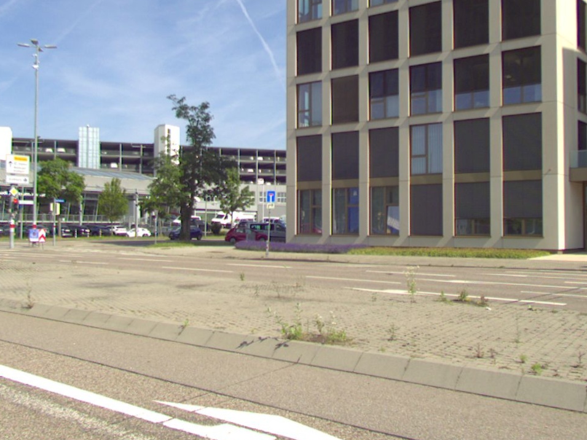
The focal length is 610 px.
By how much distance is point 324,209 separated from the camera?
40.0 metres

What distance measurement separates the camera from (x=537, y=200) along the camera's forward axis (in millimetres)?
33111

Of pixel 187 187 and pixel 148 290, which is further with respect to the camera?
pixel 187 187

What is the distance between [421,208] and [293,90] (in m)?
12.0

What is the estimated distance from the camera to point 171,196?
154ft

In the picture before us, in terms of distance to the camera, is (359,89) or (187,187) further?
(187,187)

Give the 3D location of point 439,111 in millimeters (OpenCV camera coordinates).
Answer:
(8613, -6204, 36292)

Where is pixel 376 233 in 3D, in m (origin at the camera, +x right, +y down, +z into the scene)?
(5.18, 0.83, 38.66)

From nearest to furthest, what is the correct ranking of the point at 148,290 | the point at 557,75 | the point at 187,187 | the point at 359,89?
the point at 148,290 < the point at 557,75 < the point at 359,89 < the point at 187,187

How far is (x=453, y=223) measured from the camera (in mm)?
35440

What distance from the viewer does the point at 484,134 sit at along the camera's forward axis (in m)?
34.6

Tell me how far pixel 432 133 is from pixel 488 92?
394 centimetres

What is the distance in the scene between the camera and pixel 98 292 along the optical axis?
36.5ft

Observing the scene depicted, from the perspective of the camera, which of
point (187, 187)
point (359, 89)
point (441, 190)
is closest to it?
point (441, 190)

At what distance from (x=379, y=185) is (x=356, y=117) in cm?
460

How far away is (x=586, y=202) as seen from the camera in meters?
35.6

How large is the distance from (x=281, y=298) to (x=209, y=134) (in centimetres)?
4410

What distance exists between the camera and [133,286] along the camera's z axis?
1221cm

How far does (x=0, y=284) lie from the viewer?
1259 cm

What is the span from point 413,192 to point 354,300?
27.8m

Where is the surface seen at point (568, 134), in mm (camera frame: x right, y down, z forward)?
(14981, -4530, 33909)

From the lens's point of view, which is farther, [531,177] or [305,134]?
[305,134]

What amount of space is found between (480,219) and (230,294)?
2670 centimetres
